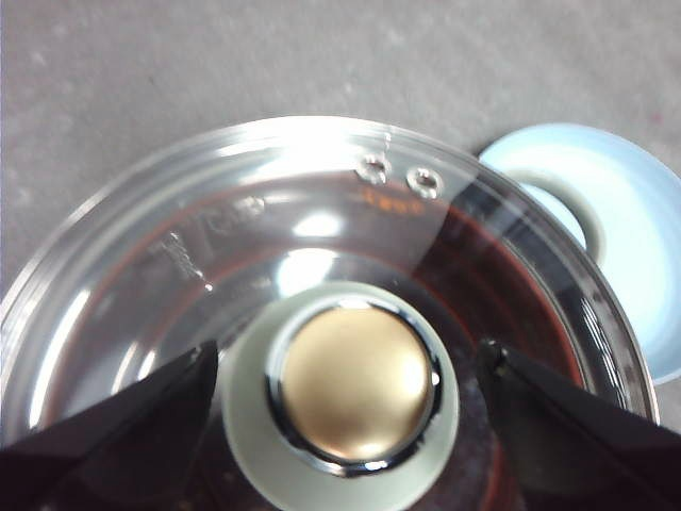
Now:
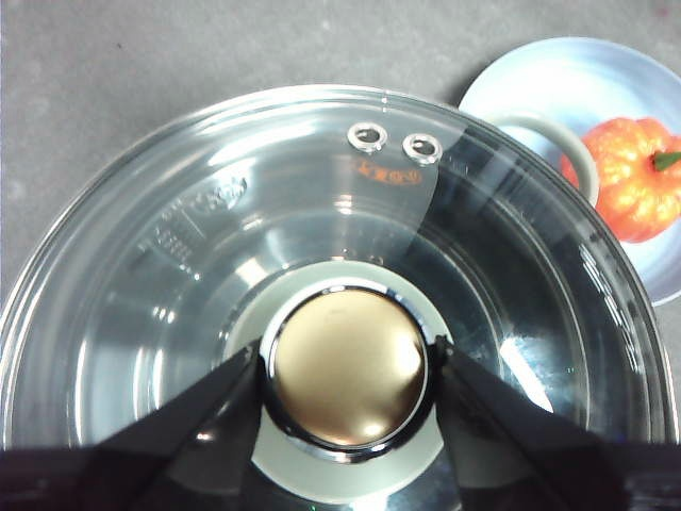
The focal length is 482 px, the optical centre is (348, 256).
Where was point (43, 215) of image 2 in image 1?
[45, 225]
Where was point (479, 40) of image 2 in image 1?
[488, 120]
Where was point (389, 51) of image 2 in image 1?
[405, 118]
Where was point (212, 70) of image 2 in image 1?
[237, 113]
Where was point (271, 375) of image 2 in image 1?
moved
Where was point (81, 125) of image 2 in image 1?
[101, 145]
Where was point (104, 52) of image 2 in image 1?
[136, 84]
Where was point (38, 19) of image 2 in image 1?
[78, 46]
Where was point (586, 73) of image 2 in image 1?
[587, 160]
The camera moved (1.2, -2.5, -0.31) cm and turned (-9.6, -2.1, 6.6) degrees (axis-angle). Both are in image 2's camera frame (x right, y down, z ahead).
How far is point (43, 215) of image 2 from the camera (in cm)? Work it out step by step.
In image 1: (45, 225)
Lens distortion: small
Corrected for the turn = (45, 225) rotated by (9.6, 2.1, -6.6) degrees = (58, 178)
Shift in y = 178 - 215 = -37 px
Pixels from centre = 178 - 256 = -78 px
Depth = (focal length * move down - pixels from centre * move ahead) / shift = (482 * (-2.5) - (-78) * (-0.31)) / (-37) = (-1205 - 24.18) / (-37) = -1229.18 / (-37) = 33.2 cm
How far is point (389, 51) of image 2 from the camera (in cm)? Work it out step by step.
In image 1: (405, 118)
Lens distortion: small
Corrected for the turn = (405, 118) rotated by (9.6, 2.1, -6.6) degrees = (405, 17)
Shift in y = 17 - 51 = -34 px
Pixels from centre = 17 - 256 = -239 px
Depth = (focal length * move down - pixels from centre * move ahead) / shift = (482 * (-2.5) - (-239) * (-0.31)) / (-34) = (-1205 - 74.09) / (-34) = -1279.09 / (-34) = 37.6 cm
